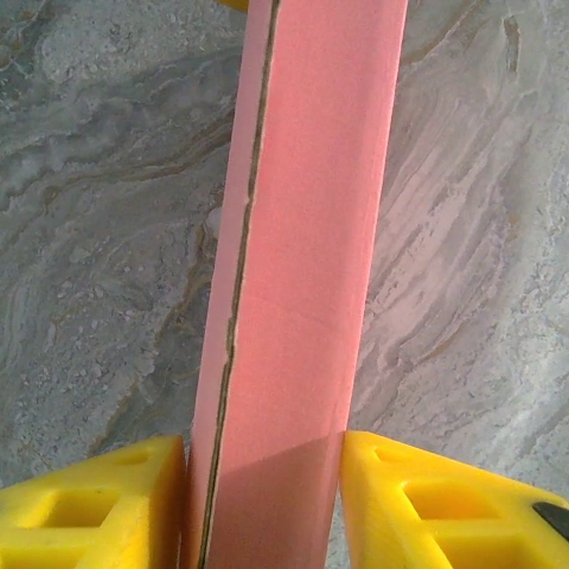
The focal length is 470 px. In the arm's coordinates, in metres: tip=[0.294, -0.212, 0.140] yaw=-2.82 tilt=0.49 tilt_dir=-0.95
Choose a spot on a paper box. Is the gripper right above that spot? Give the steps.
Paper box: at (302, 237)
Where the gripper would land: (260, 460)
Error right in the image ≈ 0.010 m
Error up in the image ≈ 0.043 m
Image right, in the arm's axes = (cos(yaw), sin(yaw)) = (cos(-2.82), sin(-2.82)) = (-0.949, -0.316)
Image up, in the arm's axes = (-sin(yaw), cos(yaw)) = (0.316, -0.949)
Move = error right × image right + error up × image up = 0.010 × (-0.949, -0.316) + 0.043 × (0.316, -0.949) = (0.004, -0.044) m
Goal = tip + move = (0.294, -0.212) + (0.004, -0.044) = (0.298, -0.256) m
Distance to move = √(0.004² + (-0.044)²) = 0.044 m
Lined up (within 0.02 m)? 0.044 ≥ 0.02, so no
